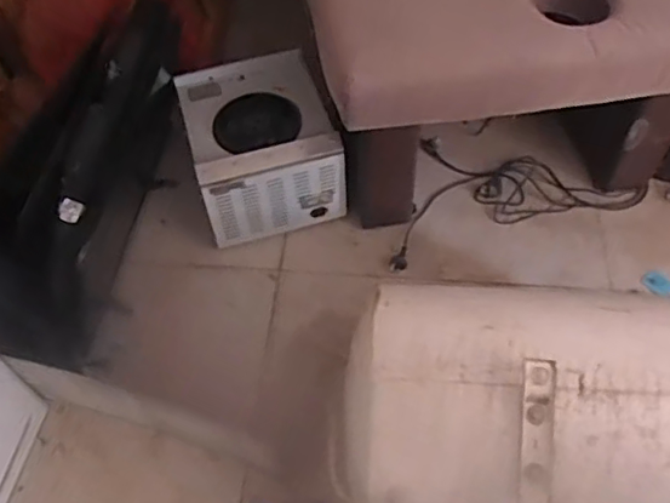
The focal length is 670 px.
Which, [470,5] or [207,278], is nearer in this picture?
[470,5]

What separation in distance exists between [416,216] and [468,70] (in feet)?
2.02

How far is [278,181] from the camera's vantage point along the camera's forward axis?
4.956 feet

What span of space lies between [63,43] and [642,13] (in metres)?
1.36

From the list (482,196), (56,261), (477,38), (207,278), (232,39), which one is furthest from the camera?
(232,39)

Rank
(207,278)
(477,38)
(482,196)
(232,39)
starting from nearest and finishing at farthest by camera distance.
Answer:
(477,38)
(207,278)
(482,196)
(232,39)

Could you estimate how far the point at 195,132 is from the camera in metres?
1.60

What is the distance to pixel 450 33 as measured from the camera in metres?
1.06

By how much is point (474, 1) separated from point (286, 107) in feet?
1.95

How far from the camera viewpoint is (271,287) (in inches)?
59.45

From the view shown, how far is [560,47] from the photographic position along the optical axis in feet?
3.60

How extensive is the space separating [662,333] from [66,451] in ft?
3.63

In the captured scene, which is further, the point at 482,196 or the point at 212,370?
the point at 482,196

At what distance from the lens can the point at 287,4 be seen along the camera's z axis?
2263mm

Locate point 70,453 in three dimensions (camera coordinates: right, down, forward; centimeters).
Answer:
(-52.5, 40.2, 133.1)

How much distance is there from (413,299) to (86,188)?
63.5 cm

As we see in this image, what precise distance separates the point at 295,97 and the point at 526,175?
0.61 meters

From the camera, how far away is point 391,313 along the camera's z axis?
41.94 inches

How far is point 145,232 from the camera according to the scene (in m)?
1.62

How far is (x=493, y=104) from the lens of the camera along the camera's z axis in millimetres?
1134

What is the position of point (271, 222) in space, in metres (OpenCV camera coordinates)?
(-0.151, -0.070, 1.613)

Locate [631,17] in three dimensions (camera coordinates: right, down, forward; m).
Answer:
(0.503, -0.396, 1.151)

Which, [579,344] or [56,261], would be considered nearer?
[579,344]
